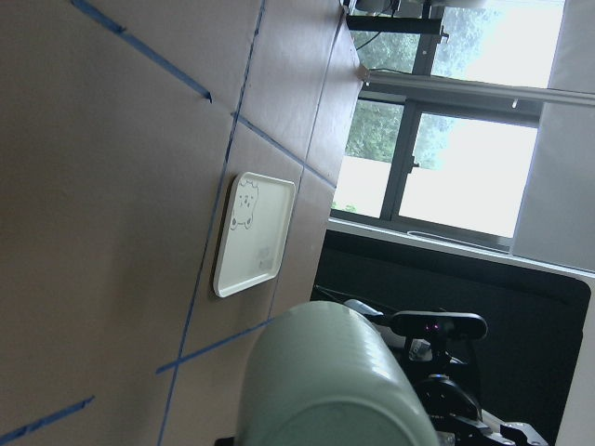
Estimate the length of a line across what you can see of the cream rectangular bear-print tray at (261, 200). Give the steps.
True span ≈ 22.1 cm
Opposite edges: (243, 289), (265, 177)
Span in pixels = √((265 - 243)² + (289 - 177)²) = 114 px
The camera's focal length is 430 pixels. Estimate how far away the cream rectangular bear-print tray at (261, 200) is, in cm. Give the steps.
Depth = focal length × true span / span in pixels = 430 × 22.1 / 114 = 83.4 cm
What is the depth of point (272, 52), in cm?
74.7
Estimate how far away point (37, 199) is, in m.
0.37
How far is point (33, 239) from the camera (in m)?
0.37
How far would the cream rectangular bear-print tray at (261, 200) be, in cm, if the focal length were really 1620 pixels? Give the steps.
Depth = focal length × true span / span in pixels = 1620 × 22.1 / 114 = 314.1 cm
